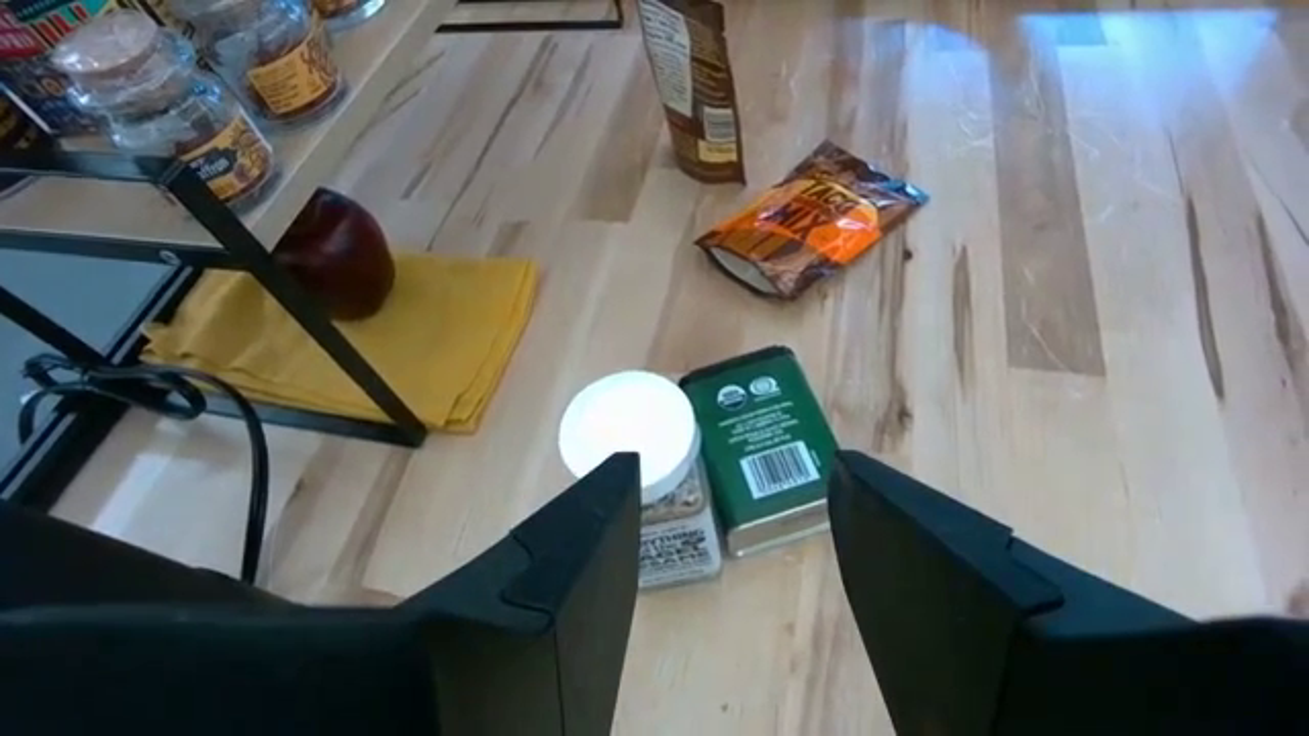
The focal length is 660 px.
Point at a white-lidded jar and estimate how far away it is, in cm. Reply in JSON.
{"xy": [628, 416], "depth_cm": 21.8}
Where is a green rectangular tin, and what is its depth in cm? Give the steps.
Pixel: (770, 442)
Opposite edges: (741, 357), (793, 538)
Size in pixels = √((793 - 741)² + (538 - 357)²) = 188 px
Real size ≈ 8.6 cm
Distance from the camera = focal length × real size / size in pixels = 660 × 8.6 / 188 = 30.2 cm
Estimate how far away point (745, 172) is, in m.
0.436
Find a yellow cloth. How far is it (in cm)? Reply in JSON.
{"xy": [438, 340], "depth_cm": 38.3}
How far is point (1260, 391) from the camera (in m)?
0.302
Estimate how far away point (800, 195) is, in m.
0.399
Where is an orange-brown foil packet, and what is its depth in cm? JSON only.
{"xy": [825, 215], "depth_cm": 38.2}
